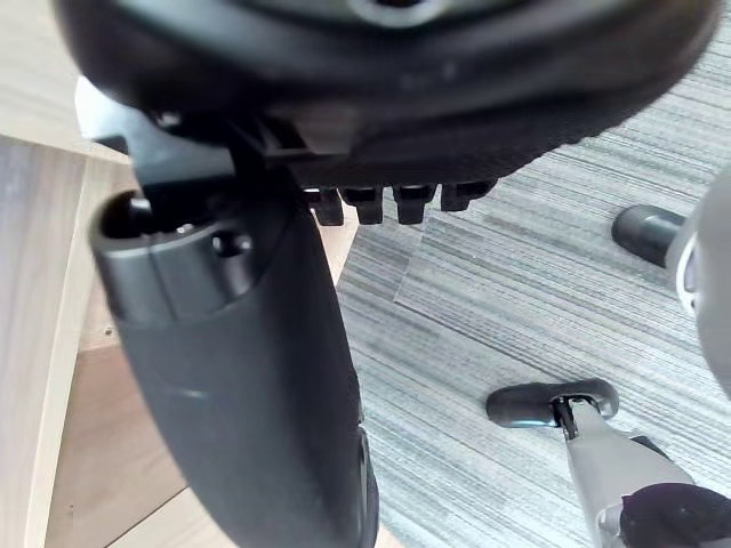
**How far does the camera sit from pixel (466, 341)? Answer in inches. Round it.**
24

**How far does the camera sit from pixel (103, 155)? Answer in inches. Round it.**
8

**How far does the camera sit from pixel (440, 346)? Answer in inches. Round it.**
25

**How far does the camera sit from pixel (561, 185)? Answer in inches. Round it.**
22

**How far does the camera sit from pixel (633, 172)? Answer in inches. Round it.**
20

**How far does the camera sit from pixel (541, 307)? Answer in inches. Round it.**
22

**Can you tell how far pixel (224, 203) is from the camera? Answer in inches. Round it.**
2

